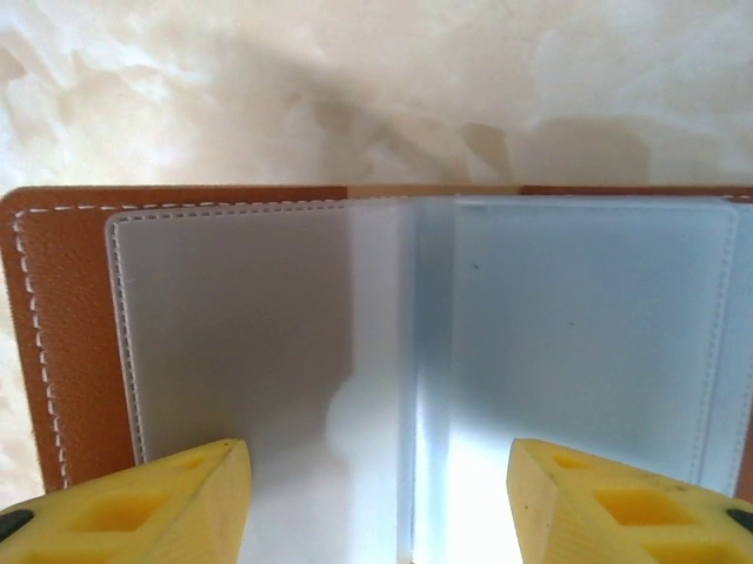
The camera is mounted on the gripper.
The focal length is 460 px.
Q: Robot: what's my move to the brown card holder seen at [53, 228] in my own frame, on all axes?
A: About 2.0 in to the left, 1.9 in up and 0.0 in forward.
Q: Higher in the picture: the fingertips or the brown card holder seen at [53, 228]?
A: The brown card holder seen at [53, 228] is higher in the picture.
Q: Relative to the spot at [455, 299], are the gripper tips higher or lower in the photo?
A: The gripper tips are lower in the photo.
